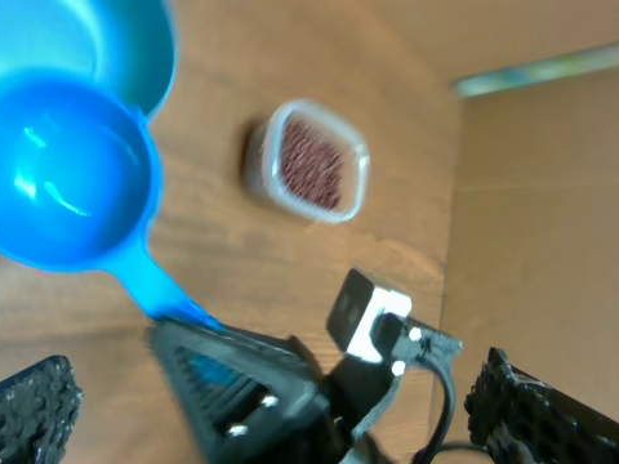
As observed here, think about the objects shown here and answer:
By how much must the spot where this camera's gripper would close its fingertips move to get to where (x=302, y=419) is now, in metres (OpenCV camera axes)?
(0.003, 0.055, 0.104)

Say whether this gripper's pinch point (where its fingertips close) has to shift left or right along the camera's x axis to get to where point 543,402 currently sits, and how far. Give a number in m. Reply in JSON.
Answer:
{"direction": "right", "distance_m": 0.049}

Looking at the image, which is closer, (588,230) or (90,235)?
(90,235)

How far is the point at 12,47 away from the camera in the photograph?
0.951 feet

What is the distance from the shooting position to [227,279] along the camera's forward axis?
479 millimetres

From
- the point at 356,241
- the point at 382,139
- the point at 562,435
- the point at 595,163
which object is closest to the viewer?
the point at 562,435

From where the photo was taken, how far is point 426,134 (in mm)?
834

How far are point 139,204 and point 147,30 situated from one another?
0.607ft

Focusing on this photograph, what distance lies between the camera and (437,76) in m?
0.87

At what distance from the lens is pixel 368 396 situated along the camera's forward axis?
21.1 cm

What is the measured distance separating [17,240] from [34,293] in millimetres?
183

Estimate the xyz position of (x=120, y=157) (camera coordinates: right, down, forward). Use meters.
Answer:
(-0.097, -0.038, 0.208)

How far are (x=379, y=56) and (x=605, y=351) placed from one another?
0.61 meters

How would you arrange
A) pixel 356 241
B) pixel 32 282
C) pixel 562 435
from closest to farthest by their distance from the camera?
pixel 562 435, pixel 32 282, pixel 356 241

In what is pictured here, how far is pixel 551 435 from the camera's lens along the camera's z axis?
0.08 m

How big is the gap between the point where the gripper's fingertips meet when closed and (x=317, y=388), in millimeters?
115

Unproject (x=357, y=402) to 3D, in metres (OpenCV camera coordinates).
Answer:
(0.024, 0.087, 0.213)

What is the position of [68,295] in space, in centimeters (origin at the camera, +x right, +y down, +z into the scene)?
(-21.0, 5.6, 35.1)

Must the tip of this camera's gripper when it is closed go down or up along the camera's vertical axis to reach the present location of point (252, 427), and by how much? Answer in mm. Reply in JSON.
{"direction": "down", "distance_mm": 59}

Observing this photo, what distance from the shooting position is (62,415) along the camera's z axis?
3.43 inches

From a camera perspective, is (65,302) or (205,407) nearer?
(205,407)

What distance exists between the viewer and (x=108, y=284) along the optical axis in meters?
0.38

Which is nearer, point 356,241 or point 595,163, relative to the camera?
point 356,241

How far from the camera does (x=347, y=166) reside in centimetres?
55.2

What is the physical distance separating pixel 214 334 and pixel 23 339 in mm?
229

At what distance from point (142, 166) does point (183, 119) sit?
25.0cm

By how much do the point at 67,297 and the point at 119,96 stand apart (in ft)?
0.58
